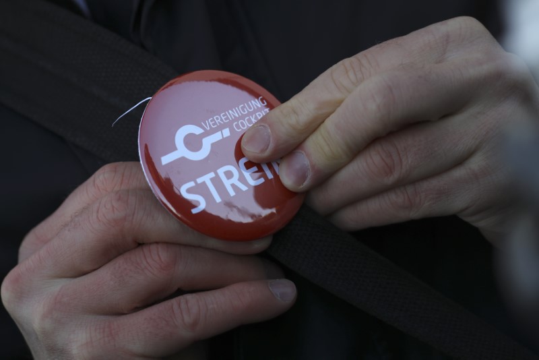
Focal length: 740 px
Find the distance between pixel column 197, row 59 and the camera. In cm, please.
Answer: Approx. 27.2 cm.
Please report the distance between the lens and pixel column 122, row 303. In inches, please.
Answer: Approx. 9.7 in.
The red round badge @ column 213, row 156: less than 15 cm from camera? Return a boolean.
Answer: False
